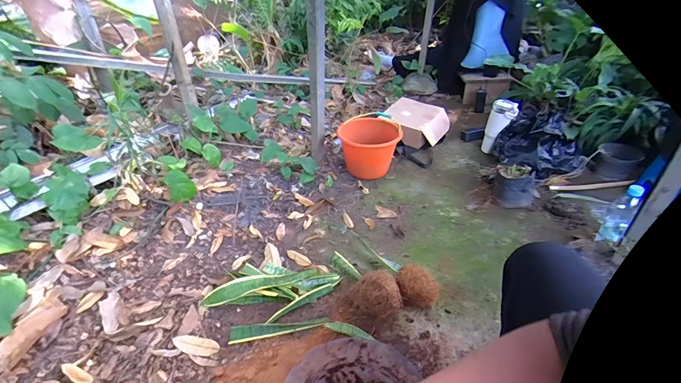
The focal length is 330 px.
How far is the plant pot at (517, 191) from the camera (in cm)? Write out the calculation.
Edge pixels: (494, 190), (534, 190)
Physical size ≈ 15.1 cm
Size in the image = 534 − 494 = 40 px
Distance = focal length × physical size ÷ size in the image = 330 × 15.1 ÷ 40 = 124.6 cm
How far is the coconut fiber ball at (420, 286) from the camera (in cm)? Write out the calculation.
Edge pixels: (417, 264), (417, 307)
Physical size ≈ 12.3 cm
Size in the image = 307 − 264 = 43 px
Distance = focal length × physical size ÷ size in the image = 330 × 12.3 ÷ 43 = 94.4 cm
